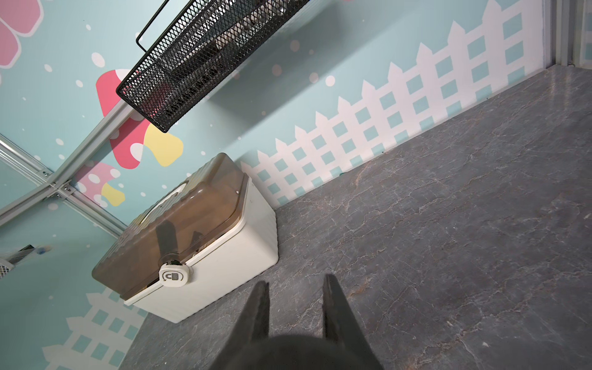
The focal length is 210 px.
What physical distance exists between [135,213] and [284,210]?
0.52 meters

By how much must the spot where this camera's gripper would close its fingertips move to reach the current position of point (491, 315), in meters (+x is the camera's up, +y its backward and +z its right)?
(-0.082, -0.123, 0.205)

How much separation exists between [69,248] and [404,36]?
995 mm

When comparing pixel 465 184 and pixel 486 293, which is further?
pixel 465 184

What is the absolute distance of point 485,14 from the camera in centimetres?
39.5

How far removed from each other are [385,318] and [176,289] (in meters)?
0.40

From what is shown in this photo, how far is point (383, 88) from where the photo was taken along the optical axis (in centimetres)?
47.0

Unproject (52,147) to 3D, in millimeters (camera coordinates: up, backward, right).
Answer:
(84, -582, -673)

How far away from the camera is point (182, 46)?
0.930 ft

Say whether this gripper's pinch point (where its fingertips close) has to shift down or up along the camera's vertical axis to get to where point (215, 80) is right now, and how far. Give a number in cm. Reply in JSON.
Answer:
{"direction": "up", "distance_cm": 19.0}

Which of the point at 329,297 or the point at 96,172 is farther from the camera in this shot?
the point at 96,172

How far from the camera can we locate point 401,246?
1.058 feet

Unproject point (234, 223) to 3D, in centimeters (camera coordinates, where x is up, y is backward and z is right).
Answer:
(-7.3, -37.3, -10.3)

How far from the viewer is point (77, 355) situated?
1.728 ft

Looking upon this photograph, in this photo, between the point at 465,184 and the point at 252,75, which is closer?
the point at 465,184

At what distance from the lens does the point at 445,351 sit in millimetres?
219

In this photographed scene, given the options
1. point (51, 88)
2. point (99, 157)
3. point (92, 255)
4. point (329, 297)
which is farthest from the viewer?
point (92, 255)

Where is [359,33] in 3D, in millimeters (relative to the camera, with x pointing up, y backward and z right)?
(275, -418, 138)

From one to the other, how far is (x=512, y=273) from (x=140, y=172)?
80.1cm

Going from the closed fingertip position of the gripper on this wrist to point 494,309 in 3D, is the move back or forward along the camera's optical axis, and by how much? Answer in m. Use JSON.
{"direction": "forward", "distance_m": 0.125}

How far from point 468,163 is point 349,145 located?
0.25 meters

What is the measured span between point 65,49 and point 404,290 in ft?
2.60

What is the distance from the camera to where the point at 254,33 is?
0.28 meters

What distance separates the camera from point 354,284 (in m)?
0.32

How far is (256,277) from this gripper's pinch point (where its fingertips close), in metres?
0.40

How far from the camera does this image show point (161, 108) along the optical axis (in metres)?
0.33

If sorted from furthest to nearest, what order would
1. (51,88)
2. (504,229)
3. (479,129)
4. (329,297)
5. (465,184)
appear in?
(51,88)
(479,129)
(465,184)
(504,229)
(329,297)
